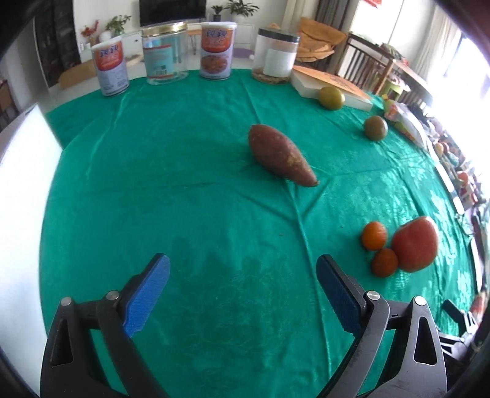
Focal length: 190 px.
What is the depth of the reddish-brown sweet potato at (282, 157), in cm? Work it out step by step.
Physical span ≈ 8.9 cm
Edges: (249, 133), (318, 183)
Apparent span = sqrt((318 - 249)^2 + (183 - 133)^2) = 85 px
Depth = focal length * physical span / apparent span = 190 * 8.9 / 85 = 19.9 cm
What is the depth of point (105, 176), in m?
0.176
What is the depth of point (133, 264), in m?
0.138
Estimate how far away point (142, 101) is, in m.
0.255
